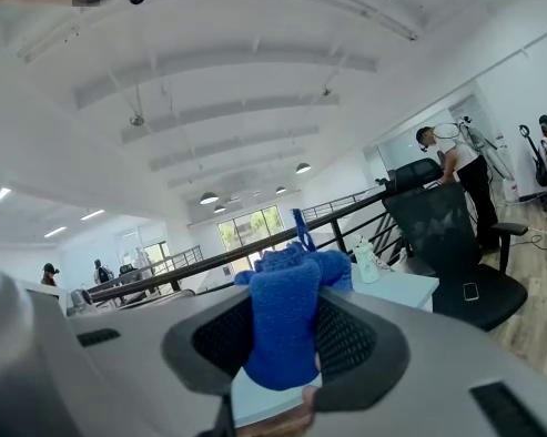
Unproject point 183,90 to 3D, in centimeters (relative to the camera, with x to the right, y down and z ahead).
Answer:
(-165.7, -223.4, 228.8)

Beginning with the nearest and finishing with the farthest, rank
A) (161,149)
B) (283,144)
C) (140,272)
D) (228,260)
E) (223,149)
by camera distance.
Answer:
(228,260) → (140,272) → (161,149) → (223,149) → (283,144)

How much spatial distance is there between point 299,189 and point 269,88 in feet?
16.874

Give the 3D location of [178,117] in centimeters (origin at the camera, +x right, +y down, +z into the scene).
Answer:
(-201.3, -204.0, 282.9)

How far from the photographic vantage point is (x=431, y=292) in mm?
409

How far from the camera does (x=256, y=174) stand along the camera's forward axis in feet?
21.927

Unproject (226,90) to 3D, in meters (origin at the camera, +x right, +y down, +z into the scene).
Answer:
(-0.956, -2.472, 2.660)

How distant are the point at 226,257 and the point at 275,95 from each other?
368.8 centimetres

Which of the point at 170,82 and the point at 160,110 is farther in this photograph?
the point at 160,110

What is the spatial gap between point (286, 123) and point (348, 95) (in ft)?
6.380

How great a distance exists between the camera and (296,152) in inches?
240.77

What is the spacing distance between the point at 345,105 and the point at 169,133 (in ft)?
15.354

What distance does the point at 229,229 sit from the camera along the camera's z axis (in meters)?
6.725

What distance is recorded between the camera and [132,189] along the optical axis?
10.576 ft

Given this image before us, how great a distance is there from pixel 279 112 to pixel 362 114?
2.191 metres

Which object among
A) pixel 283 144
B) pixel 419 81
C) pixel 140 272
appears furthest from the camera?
pixel 283 144

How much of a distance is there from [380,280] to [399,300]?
0.179m

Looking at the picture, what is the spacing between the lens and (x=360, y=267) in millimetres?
655

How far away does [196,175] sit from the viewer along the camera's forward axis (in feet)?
17.489

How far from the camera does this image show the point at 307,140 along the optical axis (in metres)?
5.513

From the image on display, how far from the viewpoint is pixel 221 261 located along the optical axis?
1.225 meters

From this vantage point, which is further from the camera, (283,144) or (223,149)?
(283,144)

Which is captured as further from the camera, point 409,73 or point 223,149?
point 223,149
